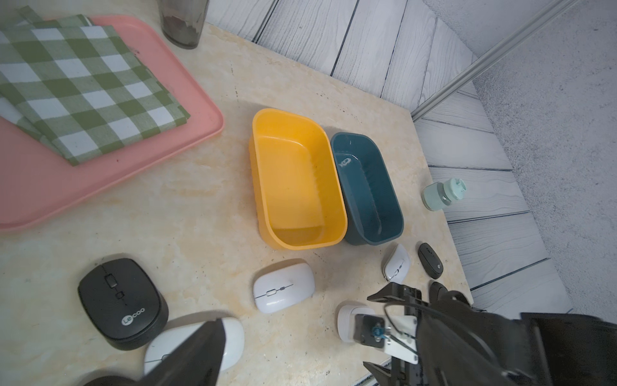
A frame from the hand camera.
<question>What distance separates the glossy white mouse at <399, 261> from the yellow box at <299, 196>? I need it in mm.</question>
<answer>288 mm.</answer>
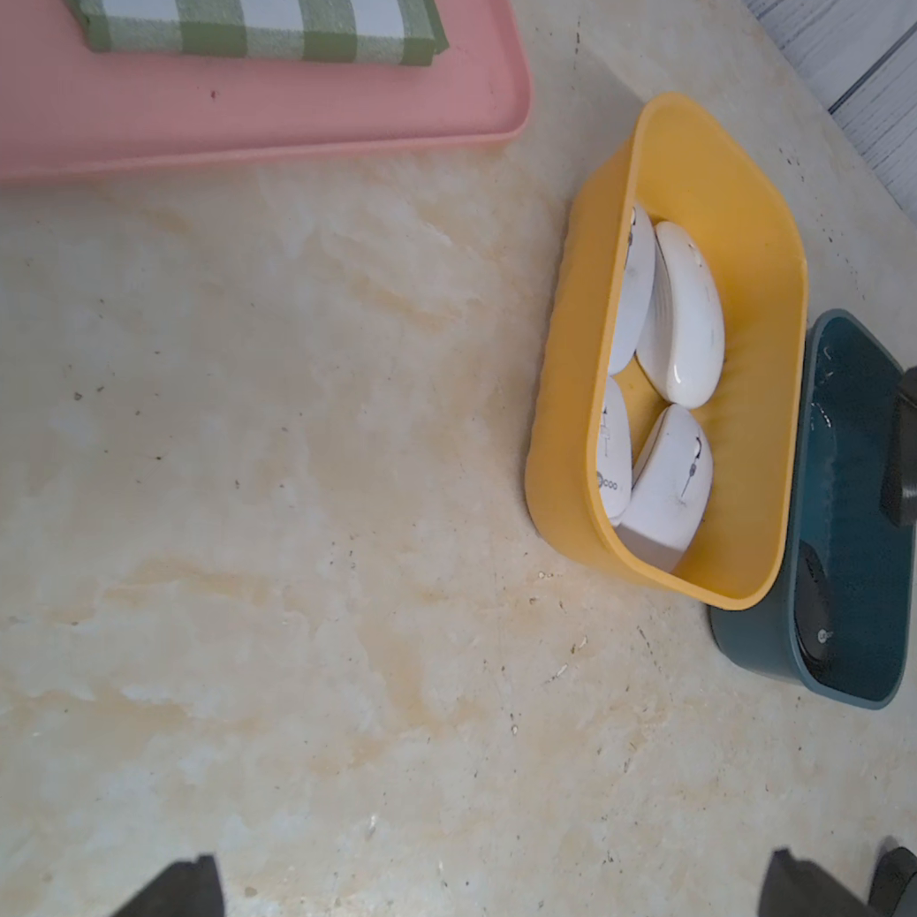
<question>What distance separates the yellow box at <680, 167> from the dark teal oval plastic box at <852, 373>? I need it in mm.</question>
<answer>226 mm.</answer>
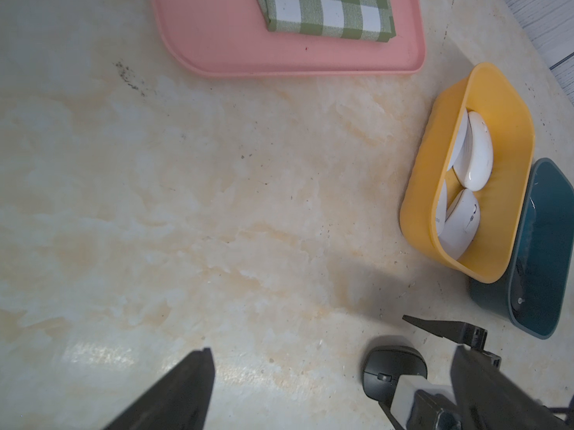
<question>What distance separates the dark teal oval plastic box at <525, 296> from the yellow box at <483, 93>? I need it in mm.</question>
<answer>330 mm.</answer>
